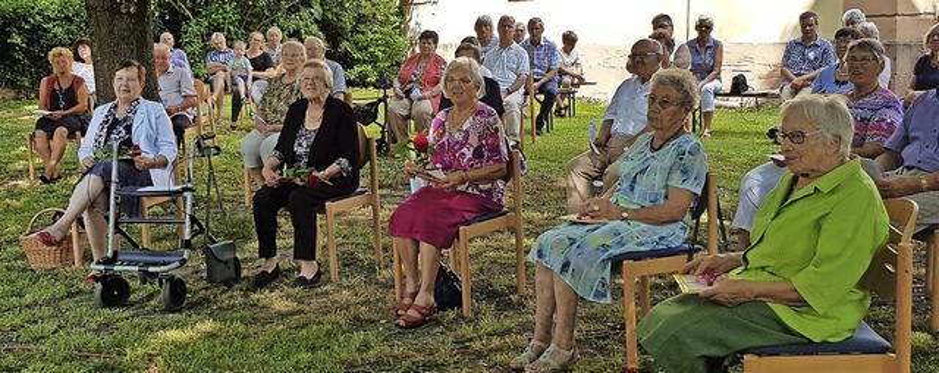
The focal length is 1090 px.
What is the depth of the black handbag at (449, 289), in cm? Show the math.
Endpoints: (442, 262), (444, 311)
Real span ≈ 24.4 cm
Span in pixels = √((444 - 442)² + (311 - 262)²) = 49 px
Depth = focal length × real span / span in pixels = 1090 × 24.4 / 49 = 542.8 cm
